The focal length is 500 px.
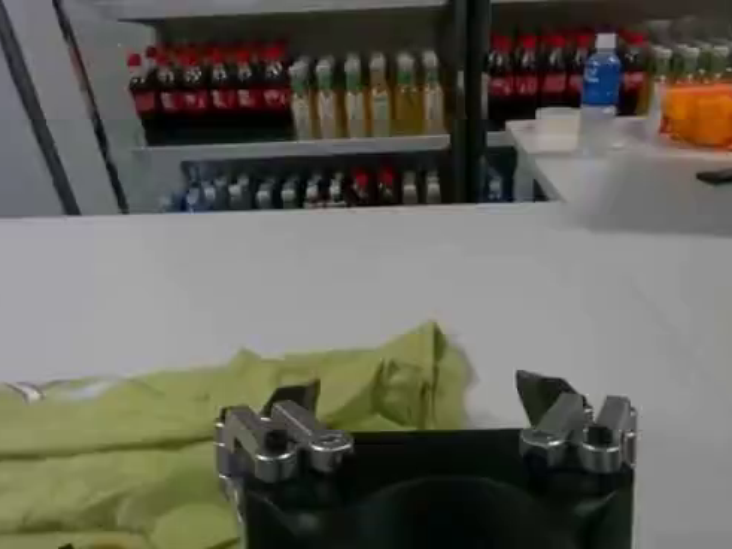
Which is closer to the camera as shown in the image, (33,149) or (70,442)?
(70,442)

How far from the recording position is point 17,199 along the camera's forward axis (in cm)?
221.6

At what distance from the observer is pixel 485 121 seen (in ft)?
4.129

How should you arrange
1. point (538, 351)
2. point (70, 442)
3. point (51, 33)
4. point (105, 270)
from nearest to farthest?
point (70, 442), point (538, 351), point (105, 270), point (51, 33)

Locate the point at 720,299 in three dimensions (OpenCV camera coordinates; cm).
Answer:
(34.0, 2.3, 44.0)

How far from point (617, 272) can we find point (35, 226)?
2.601ft

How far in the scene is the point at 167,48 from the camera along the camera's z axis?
4.885 ft

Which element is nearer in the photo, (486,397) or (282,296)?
(486,397)

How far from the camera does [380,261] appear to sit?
56.5 centimetres

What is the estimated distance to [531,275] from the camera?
0.512 m

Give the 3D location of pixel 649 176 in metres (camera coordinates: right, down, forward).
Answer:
(0.462, -0.159, 0.766)

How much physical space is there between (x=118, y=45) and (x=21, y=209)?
3.692 ft

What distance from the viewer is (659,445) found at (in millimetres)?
299

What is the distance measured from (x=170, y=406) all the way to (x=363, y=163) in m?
1.286

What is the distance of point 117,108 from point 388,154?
0.776 meters

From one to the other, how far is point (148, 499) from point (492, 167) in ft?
4.154

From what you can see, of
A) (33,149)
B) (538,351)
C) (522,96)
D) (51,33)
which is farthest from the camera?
(33,149)

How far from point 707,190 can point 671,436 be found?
55.6cm

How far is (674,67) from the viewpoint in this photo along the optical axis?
125.1 centimetres

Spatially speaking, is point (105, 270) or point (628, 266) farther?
point (105, 270)

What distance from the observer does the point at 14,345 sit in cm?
47.5

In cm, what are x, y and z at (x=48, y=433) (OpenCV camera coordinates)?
(-22.0, 11.0, 35.9)

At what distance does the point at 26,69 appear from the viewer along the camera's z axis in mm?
1981
